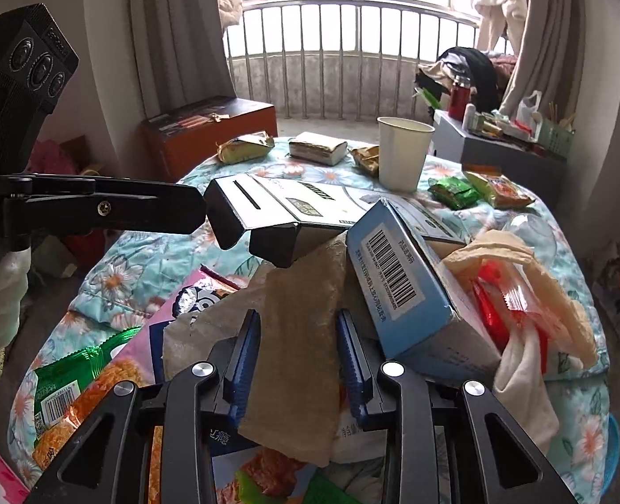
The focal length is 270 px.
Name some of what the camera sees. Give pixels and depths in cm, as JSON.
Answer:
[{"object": "red cabinet", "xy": [209, 133], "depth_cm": 79.8}, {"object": "paper cup", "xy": [402, 153], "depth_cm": 28.8}, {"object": "blue barcode box", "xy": [408, 279], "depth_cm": 9.4}]

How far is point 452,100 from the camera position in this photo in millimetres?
889

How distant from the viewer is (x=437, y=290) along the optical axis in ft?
0.276

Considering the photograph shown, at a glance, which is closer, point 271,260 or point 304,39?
point 271,260

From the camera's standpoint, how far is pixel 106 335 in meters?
0.191

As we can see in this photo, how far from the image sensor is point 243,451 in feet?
0.341

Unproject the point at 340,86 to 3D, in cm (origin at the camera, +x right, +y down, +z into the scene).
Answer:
(24.9, -131.0, 186.4)

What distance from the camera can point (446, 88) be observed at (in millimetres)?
1216

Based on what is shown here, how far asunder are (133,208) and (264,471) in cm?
13.0

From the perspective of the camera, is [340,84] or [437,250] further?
[340,84]

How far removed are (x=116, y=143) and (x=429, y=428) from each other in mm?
1316

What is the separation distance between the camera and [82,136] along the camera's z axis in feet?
2.702

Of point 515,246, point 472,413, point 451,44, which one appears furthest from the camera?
point 451,44

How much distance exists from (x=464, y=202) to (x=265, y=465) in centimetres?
33.5

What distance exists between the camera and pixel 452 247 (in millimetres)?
200

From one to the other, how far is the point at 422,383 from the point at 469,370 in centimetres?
5.1

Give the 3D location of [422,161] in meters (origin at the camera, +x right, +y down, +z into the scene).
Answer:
(0.136, -0.109, 0.296)

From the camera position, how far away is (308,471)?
0.108 m
